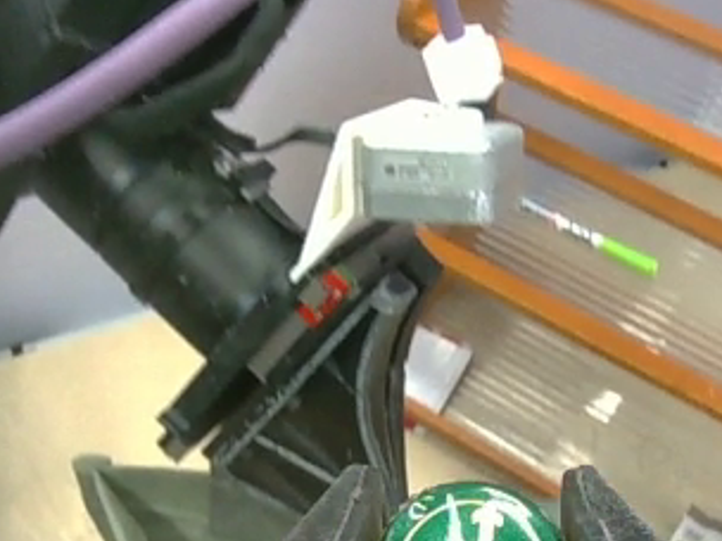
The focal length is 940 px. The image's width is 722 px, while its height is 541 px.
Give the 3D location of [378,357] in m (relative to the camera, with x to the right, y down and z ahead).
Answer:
(0.006, 0.029, 0.315)

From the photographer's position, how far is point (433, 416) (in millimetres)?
694

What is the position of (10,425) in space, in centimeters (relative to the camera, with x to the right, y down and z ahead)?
(-26.4, 12.0, 73.6)

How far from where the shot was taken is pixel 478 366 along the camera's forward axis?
74.2 cm

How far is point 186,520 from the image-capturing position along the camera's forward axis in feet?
1.266

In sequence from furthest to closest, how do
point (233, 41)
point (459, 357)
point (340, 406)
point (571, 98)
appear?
point (459, 357) > point (571, 98) > point (340, 406) > point (233, 41)

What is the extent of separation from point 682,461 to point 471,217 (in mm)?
484

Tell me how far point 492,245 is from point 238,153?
322 millimetres

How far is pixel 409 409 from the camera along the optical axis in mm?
698

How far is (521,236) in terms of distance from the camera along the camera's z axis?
632mm

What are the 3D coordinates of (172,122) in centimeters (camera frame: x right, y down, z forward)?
(-5.8, -4.6, 31.1)

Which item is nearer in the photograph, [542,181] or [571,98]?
[571,98]

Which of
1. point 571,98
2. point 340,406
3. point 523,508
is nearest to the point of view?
point 523,508

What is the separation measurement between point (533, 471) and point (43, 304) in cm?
43.1

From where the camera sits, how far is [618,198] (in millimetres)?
645

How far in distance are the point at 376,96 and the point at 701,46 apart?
290 mm

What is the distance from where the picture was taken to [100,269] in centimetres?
81.1

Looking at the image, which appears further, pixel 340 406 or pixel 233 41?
pixel 340 406

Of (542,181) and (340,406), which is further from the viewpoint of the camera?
(542,181)

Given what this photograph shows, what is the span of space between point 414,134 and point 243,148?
0.278ft

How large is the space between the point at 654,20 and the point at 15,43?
370 mm

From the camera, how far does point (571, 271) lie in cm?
61.1

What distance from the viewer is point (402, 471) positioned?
1.151 ft
